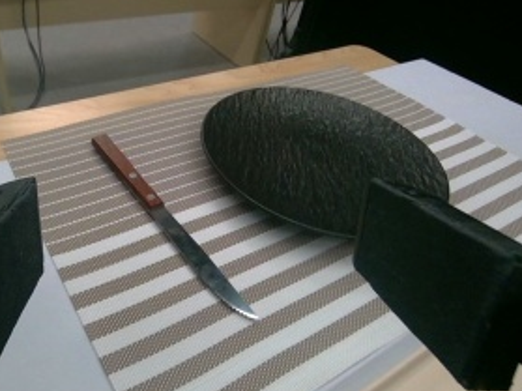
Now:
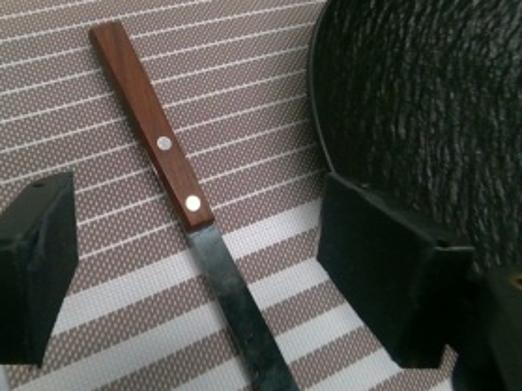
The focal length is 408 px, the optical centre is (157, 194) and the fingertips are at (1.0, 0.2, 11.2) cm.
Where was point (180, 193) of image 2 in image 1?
[143, 193]
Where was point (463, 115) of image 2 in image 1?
[301, 150]
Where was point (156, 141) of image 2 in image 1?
[128, 175]
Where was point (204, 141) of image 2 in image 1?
[157, 178]
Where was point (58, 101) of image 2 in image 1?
[78, 171]
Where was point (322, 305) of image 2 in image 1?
[235, 240]
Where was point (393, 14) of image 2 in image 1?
[250, 113]
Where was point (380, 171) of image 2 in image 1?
[253, 176]
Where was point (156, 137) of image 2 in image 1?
[128, 173]
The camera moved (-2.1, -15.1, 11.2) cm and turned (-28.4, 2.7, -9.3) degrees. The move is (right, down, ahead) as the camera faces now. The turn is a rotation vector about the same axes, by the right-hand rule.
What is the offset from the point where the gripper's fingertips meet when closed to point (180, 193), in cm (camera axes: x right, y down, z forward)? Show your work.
Match in image 1: (143, 193)
Lens distortion: small
Without the rotation = (143, 193) rotated by (28.4, -2.7, 9.3) degrees = (139, -32)
Disparity in y = -32 − 193 = -225 px
Pixels from centre = -32 − 194 = -226 px
Depth = (focal length × move down − pixels from centre × move ahead) / disparity = (408 × (-15.1) − (-226) × 11.2) / (-225) = (-6160.8 − (-2531.2)) / (-225) = -3629.6 / (-225) = 16.1 cm
Right of the camera = (x − centre x) × depth / focal length = (180 − 157) × 16.1 / 408 = 0.9 cm
Down from the camera = (y − centre y) × depth / focal length = (193 − 194) × 16.1 / 408 = 0.0 cm
Offset = (right, down, depth) − fingertips = (0.9, 0.0, 16.1) − (1.0, 0.2, 11.2) = (-0.1, -0.2, 4.9) cm
Between the fingers? no
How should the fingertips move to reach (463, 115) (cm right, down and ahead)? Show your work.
Match in image 1: (301, 150)
Lens distortion: small
Without the rotation = (301, 150) rotated by (28.4, -2.7, 9.3) degrees = (328, -53)
Disparity in y = -53 − 115 = -168 px
Pixels from centre = -53 − 194 = -247 px
Depth = (focal length × move down − pixels from centre × move ahead) / disparity = (408 × (-15.1) − (-247) × 11.2) / (-168) = (-6160.8 − (-2766.4)) / (-168) = -3394.4 / (-168) = 20.2 cm
Right of the camera ≈ 15.3 cm
Down from the camera ≈ -4.0 cm
Offset = (right, down, depth) − fingertips = (15.3, -4.0, 20.2) − (1.0, 0.2, 11.2) = (14.3, -4.2, 9.0) cm
Between the fingers? no
